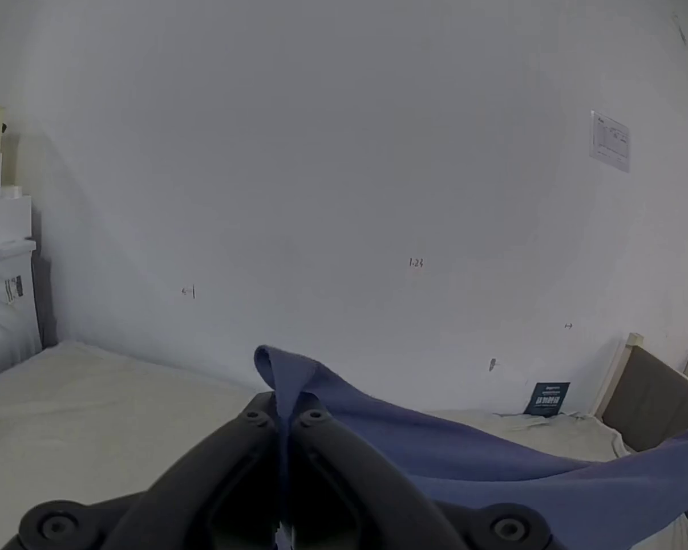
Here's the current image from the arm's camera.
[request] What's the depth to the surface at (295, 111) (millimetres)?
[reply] 792
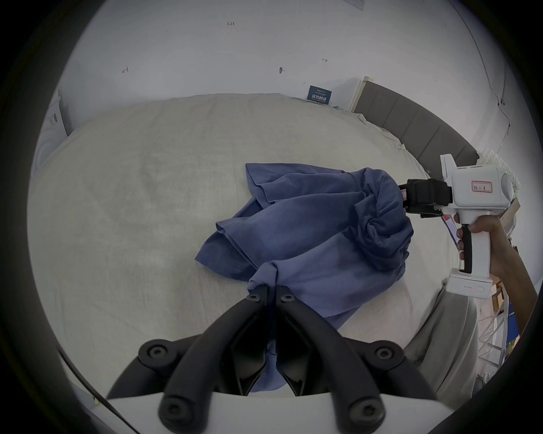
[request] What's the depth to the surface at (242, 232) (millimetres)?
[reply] 179
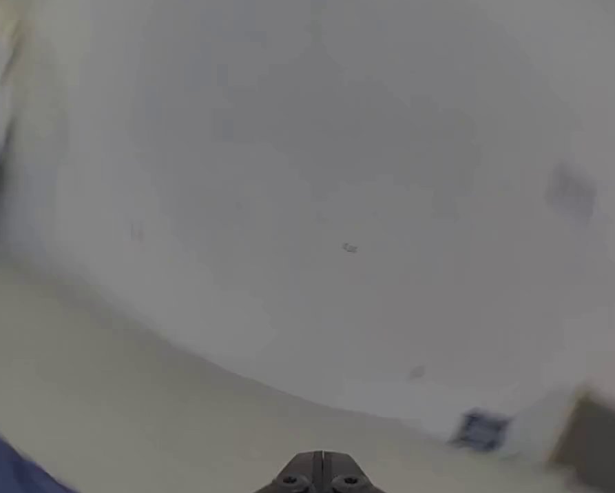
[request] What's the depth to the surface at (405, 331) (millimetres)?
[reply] 1166
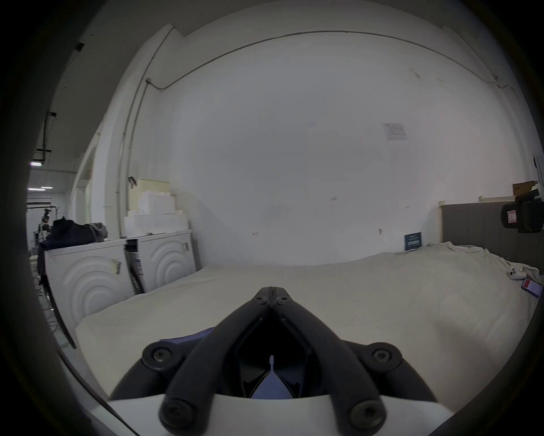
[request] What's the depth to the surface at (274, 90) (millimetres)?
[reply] 1214
